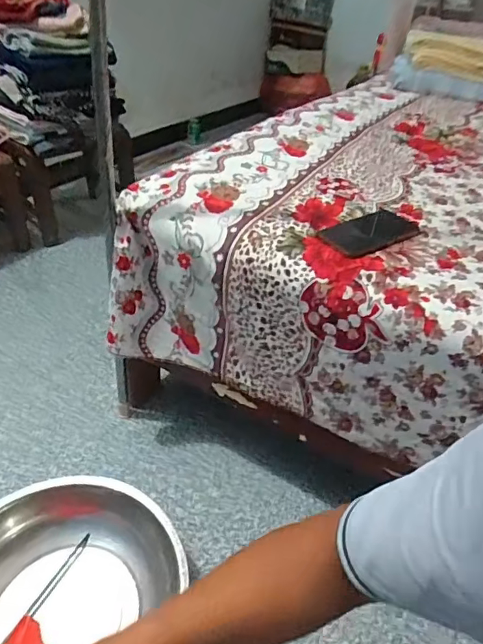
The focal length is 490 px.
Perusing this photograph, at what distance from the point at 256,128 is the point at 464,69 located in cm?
82.5

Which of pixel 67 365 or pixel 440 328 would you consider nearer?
pixel 440 328

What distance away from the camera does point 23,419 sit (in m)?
1.059

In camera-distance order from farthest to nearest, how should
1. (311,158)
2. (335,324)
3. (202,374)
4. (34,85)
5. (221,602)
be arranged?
1. (34,85)
2. (311,158)
3. (202,374)
4. (335,324)
5. (221,602)

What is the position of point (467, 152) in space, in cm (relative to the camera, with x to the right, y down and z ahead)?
(54.1, -40.6, 116.8)

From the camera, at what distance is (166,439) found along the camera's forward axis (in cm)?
103.6

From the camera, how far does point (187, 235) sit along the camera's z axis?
0.781 metres

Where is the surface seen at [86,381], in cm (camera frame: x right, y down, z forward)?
(-36.7, 14.1, 115.8)

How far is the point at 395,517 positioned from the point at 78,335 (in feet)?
3.568

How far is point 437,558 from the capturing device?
0.316 meters

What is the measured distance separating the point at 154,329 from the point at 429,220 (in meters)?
0.523

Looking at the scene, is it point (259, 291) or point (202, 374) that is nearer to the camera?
point (259, 291)

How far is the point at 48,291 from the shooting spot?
4.697ft

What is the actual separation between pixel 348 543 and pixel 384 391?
35.6cm

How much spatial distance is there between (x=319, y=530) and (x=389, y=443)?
0.359 metres

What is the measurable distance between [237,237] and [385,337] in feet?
0.901

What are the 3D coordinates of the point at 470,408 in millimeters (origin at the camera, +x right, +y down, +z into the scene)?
(302, 113, 644)

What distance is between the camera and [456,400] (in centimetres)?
64.9

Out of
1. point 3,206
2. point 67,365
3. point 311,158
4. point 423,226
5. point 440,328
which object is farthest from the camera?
point 3,206

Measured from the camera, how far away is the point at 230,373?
869 mm

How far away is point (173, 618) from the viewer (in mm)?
370

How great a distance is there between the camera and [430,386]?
658 millimetres

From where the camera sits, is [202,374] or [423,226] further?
[202,374]
